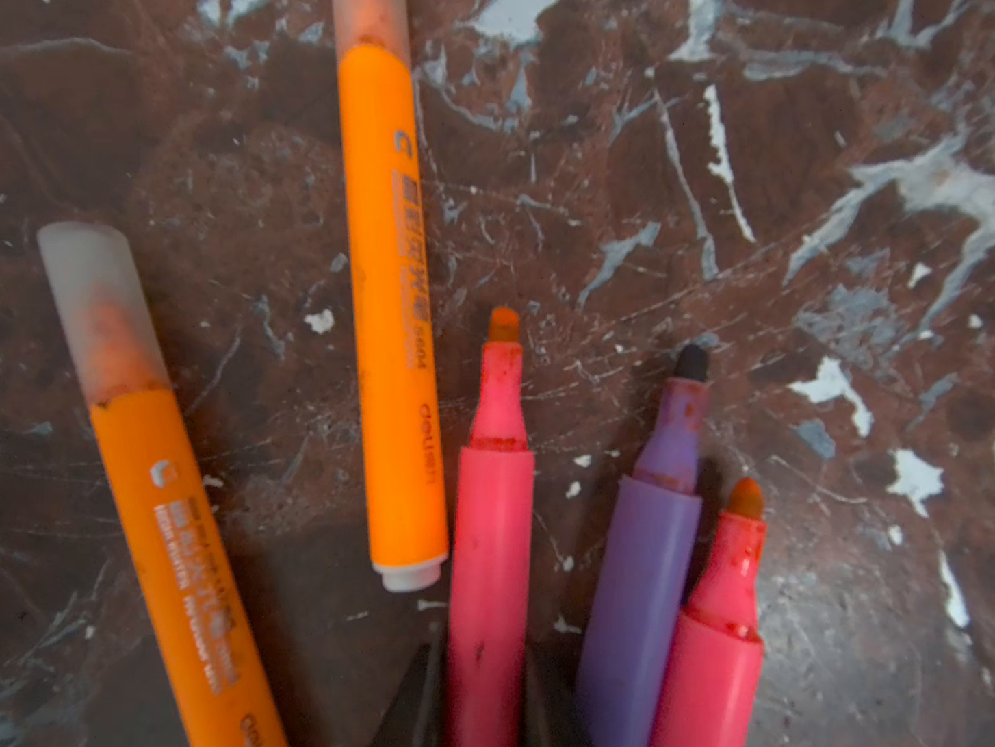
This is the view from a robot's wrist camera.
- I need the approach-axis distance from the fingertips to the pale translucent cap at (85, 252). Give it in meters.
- 0.038 m
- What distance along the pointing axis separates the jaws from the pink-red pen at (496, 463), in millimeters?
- 8 mm
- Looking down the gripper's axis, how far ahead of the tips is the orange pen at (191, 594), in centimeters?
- 0.5 cm
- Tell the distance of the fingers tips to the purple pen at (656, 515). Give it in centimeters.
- 4.7 cm
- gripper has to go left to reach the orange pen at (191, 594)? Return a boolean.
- true
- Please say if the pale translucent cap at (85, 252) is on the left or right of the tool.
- left
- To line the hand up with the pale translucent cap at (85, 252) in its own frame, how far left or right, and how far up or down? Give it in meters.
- left 0.081 m / up 0.072 m
